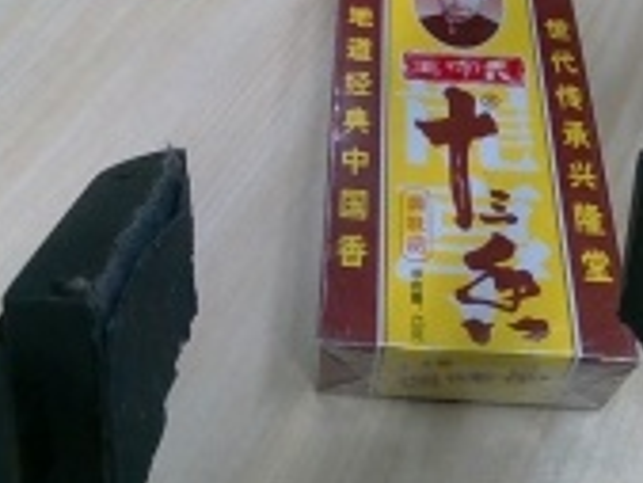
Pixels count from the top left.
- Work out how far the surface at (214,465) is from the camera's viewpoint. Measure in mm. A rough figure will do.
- ~163 mm
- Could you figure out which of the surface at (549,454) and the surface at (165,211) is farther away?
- the surface at (549,454)
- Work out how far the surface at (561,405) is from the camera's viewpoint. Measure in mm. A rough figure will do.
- ~168 mm
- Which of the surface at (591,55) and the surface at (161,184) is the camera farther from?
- the surface at (591,55)
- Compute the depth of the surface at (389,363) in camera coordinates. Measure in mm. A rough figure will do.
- ~155 mm
